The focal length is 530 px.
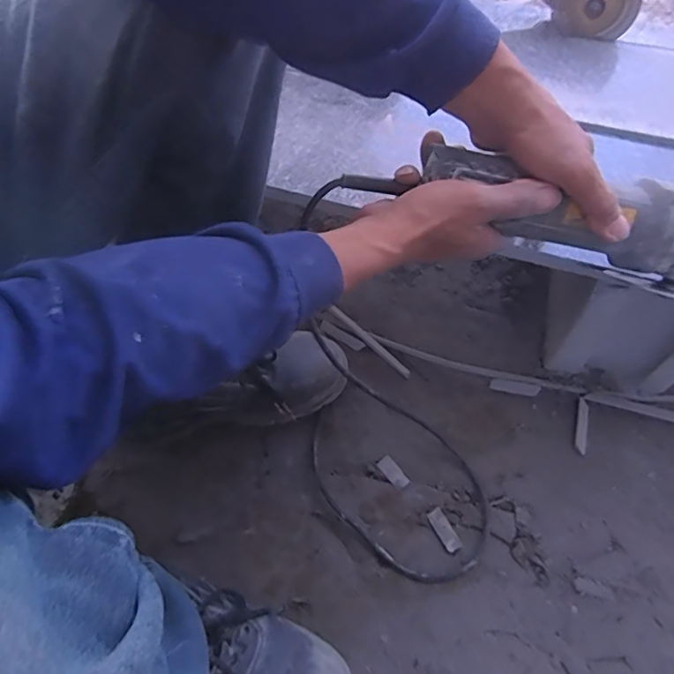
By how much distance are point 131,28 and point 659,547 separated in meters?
0.680

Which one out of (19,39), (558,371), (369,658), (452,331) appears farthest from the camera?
(452,331)

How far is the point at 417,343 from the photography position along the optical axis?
70.8 centimetres

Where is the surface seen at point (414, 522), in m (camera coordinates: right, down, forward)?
(0.084, 0.202, 0.577)

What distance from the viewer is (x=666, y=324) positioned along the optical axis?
0.568 metres

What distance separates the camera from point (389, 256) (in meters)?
0.380

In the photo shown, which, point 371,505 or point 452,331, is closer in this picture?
point 371,505

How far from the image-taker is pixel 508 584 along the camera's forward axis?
554 mm

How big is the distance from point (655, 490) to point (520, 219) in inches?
14.93

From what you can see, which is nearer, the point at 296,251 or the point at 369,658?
the point at 296,251

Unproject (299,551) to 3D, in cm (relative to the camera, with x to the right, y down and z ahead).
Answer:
(-4.0, 22.8, 56.5)

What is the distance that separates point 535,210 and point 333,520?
0.383 metres

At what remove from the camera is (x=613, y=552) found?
1.861 ft

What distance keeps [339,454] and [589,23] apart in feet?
2.177

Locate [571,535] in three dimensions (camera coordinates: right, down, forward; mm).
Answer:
(252, 213, 572)

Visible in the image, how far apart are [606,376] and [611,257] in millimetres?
244

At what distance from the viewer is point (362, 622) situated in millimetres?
533

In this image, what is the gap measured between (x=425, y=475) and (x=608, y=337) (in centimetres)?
25.7

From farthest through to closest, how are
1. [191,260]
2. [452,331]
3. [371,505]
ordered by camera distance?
[452,331] > [371,505] > [191,260]

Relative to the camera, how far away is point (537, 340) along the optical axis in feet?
2.334

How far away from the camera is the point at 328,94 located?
2.158ft

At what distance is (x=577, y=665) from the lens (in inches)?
20.48

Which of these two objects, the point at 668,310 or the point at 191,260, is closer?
the point at 191,260
